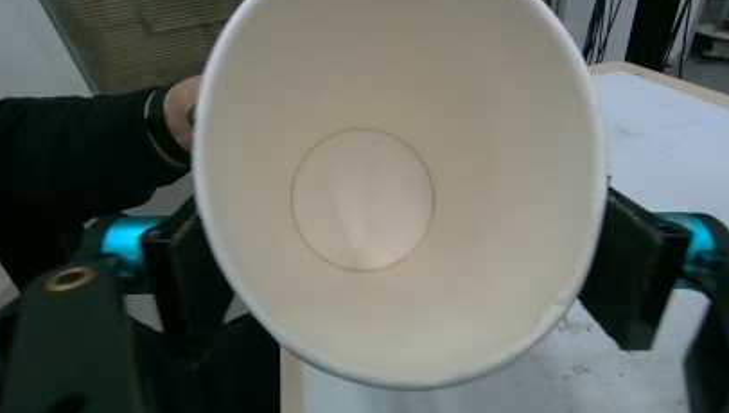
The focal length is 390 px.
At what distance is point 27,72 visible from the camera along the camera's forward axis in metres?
1.67

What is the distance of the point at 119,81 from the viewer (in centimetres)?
182.2

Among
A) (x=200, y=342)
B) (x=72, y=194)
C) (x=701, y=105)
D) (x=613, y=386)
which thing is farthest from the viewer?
(x=701, y=105)

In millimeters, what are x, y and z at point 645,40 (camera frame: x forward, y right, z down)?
(1258, 915, -541)

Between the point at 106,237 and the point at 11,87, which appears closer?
the point at 106,237

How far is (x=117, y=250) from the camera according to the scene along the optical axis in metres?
0.08

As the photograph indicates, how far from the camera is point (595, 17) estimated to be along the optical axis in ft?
3.81

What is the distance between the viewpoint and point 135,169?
31.5 centimetres

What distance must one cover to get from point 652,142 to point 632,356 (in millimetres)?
285

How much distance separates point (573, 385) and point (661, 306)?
17.9 cm

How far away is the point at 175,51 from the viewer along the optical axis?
183.7 cm

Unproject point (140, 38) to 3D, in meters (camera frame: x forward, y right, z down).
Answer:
(1.764, -1.021, -0.768)

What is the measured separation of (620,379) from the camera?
21.7cm

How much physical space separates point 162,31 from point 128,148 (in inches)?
71.65

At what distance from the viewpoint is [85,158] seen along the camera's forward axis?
31.1cm

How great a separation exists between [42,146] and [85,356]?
13.68 inches

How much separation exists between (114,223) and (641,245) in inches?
4.18

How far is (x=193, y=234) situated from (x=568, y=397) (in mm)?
223

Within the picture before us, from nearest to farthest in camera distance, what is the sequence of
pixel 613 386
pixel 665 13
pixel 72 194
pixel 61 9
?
pixel 613 386, pixel 72 194, pixel 665 13, pixel 61 9

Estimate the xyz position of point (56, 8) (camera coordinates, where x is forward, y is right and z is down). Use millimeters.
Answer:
(1617, -1289, -831)

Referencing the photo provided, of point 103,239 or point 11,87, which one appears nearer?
point 103,239

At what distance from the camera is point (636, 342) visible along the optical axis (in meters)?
0.08

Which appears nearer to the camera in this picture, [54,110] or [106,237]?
[106,237]
